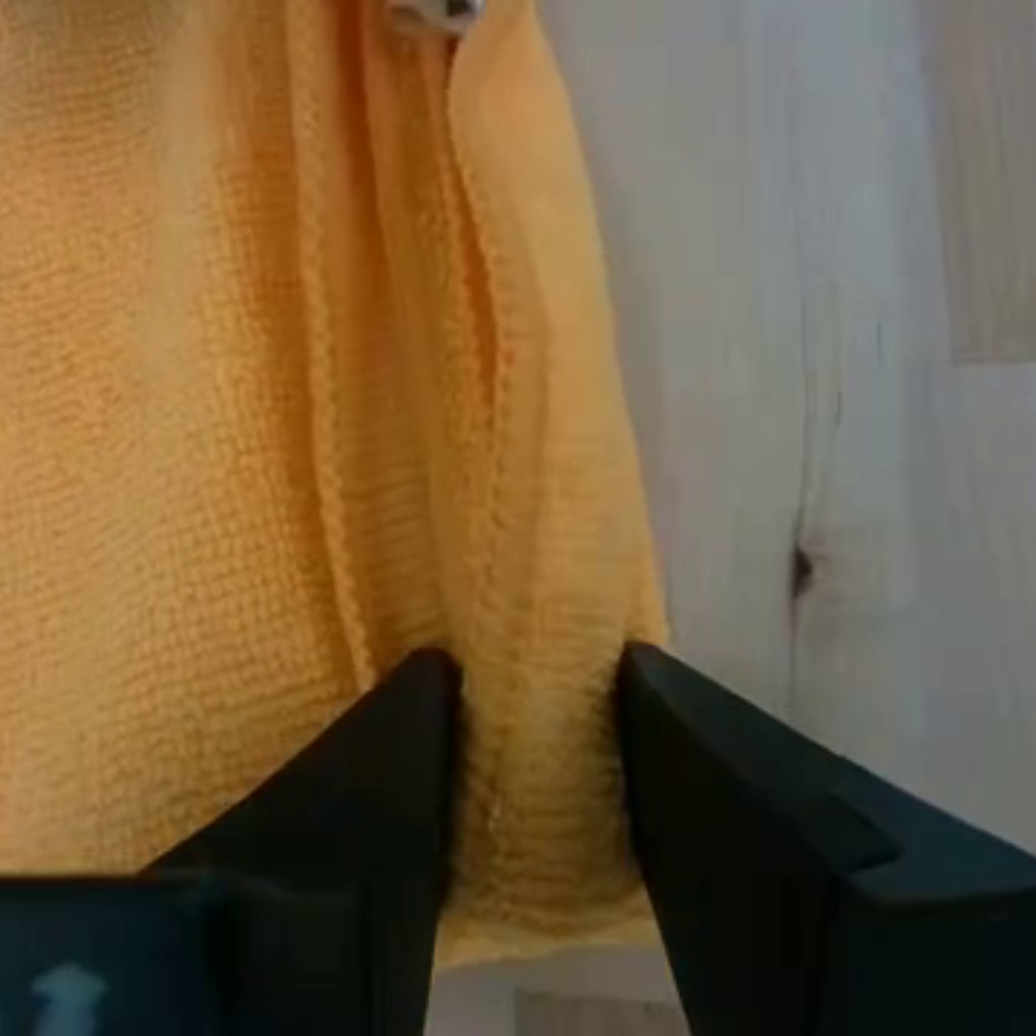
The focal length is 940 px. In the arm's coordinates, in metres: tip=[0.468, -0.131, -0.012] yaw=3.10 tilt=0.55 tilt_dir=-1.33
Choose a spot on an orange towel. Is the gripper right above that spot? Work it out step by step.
Orange towel: pixel (528, 677)
Spot straight below the gripper: (529, 690)
Offset right in the image: about 0.001 m
Offset up in the image: about 0.002 m
Image right, in the arm's axes = (cos(yaw), sin(yaw)) = (cos(3.10), sin(3.10)) = (-0.999, 0.042)
Image up, in the arm's axes = (-sin(yaw), cos(yaw)) = (-0.042, -0.999)
Move = offset right * image right + offset up * image up = 0.001 * (-0.999, 0.042) + 0.002 * (-0.042, -0.999) = (-0.001, -0.002) m
New position = tip + move = (0.468, -0.131) + (-0.001, -0.002) = (0.467, -0.133) m
Length of the move = sqrt((-0.001)^2 + (-0.002)^2) = 0.002 m
Lined up (within 0.02 m)? 0.002 < 0.02, so yes
